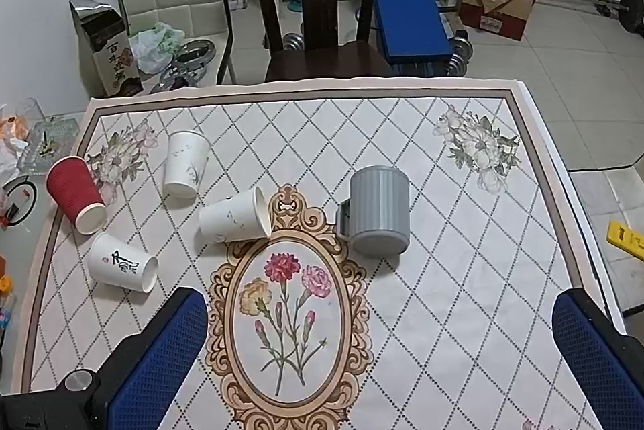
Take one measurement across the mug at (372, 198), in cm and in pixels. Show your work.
Physical size ≈ 12.1 cm
Endpoints: (372, 166), (372, 257)
Apparent size = 257 - 166 = 91 px
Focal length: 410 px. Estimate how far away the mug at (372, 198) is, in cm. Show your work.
Depth = focal length * physical size / apparent size = 410 * 12.1 / 91 = 54.5 cm
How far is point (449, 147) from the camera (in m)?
0.691
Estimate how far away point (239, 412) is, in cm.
41.9
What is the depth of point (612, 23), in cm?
248.6
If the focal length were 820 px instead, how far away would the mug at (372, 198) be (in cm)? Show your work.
Depth = focal length * physical size / apparent size = 820 * 12.1 / 91 = 109.0 cm
